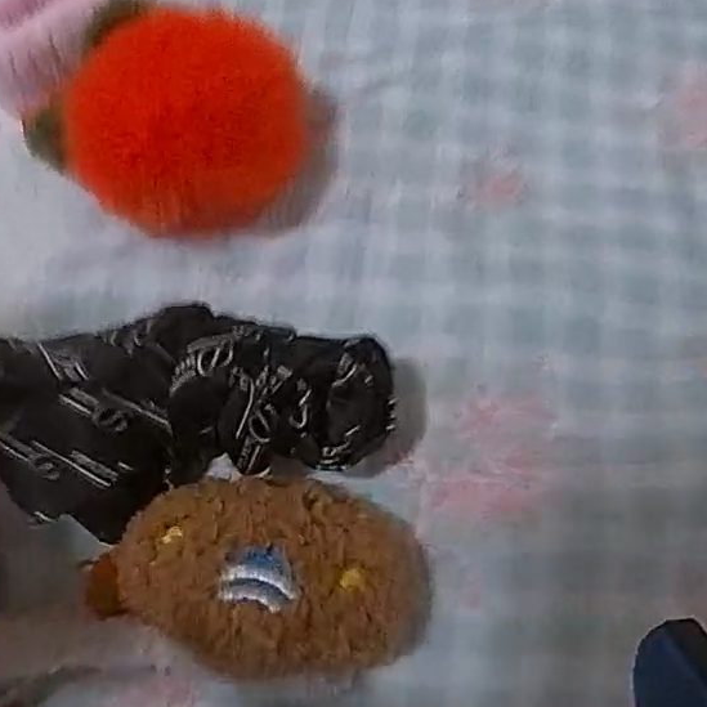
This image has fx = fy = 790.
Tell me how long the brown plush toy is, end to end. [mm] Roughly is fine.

83 mm.

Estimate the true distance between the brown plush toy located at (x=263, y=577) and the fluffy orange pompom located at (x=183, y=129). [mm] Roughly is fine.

121 mm.

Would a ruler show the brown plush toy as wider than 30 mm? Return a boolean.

True

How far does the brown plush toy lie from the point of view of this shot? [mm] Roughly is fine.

170 mm.

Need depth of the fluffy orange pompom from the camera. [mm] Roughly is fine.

207 mm.

